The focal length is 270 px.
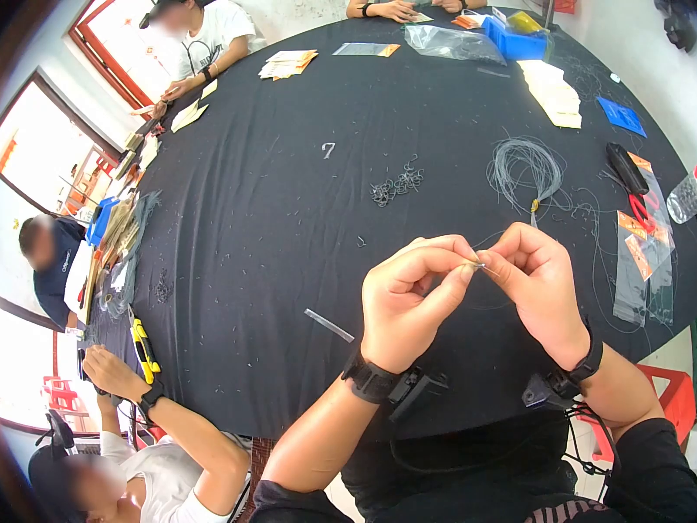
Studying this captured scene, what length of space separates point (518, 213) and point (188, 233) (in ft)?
1.876

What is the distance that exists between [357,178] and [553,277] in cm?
30.0

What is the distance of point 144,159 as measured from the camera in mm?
681

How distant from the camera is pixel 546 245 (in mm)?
177

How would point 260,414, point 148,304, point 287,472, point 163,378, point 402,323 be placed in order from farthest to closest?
point 148,304 → point 163,378 → point 260,414 → point 287,472 → point 402,323

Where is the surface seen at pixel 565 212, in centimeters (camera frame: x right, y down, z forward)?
(30.7, -7.1, 28.3)

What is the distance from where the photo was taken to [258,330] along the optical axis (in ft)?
1.148

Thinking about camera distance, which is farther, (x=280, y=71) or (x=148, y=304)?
(x=280, y=71)

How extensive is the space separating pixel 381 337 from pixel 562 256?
0.169 metres

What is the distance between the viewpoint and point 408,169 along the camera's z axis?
1.217 ft

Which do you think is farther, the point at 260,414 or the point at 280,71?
the point at 280,71

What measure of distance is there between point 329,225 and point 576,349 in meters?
0.337

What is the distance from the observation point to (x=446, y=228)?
327 mm

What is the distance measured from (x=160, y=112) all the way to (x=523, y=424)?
55.21 inches

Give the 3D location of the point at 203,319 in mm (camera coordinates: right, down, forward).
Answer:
(-241, 93, 385)

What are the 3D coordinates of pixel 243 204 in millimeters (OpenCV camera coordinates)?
(-188, -101, 439)

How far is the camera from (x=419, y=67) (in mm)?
461

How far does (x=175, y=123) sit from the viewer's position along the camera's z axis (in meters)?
0.677

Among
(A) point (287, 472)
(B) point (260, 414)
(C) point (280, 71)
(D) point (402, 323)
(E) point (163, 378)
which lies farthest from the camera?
(C) point (280, 71)

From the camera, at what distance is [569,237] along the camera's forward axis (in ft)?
0.883

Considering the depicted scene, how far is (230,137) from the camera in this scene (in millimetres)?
537

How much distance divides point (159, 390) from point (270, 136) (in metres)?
0.512
